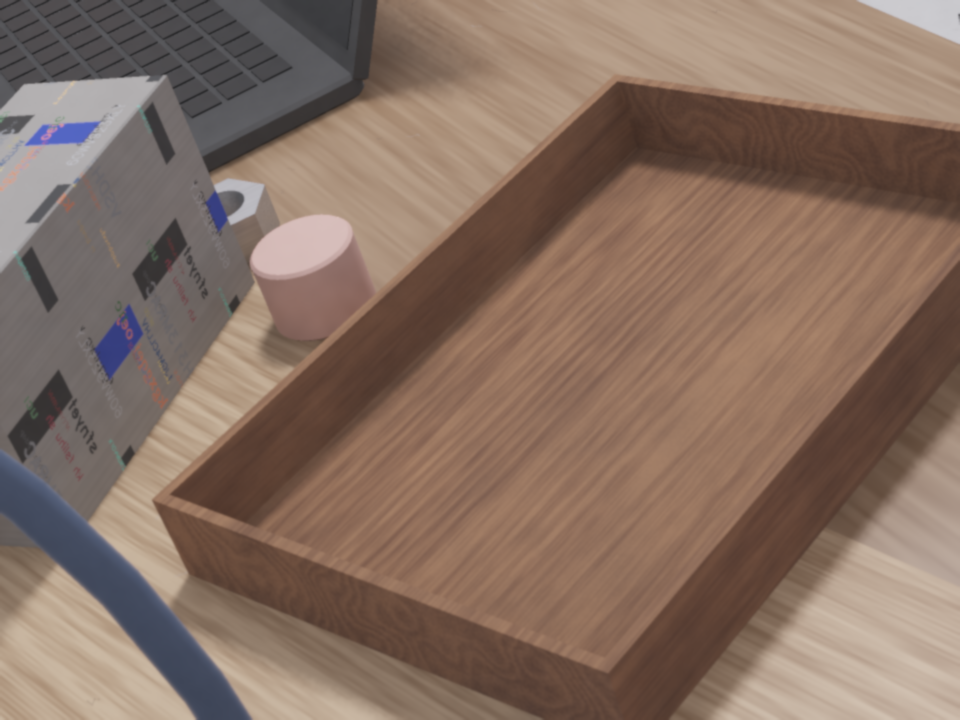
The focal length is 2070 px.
Which is farther out, the spot at pixel (206,71) or the cylinder seen at (311,276)?

The spot at pixel (206,71) is more distant.

Less than 700 millimetres from the camera: is that where the spot at pixel (93,77) is?

no

What's the distance to the spot at pixel (111,135) from the camera position?

The depth is 777 millimetres.

Need the camera-distance difference: the spot at pixel (176,67) minus the spot at pixel (634,333).

Roughly 267 millimetres farther from the camera.

Based on this photo, what's the distance between the spot at pixel (206,71) and the cylinder seen at (311,276)?

Estimated: 247 millimetres.

If you measured straight from the spot at pixel (93,77) to the spot at pixel (111,135) with a ruler, what would you get?

About 276 millimetres.

the camera and the spot at pixel (731,294) more than 600 millimetres apart?

yes

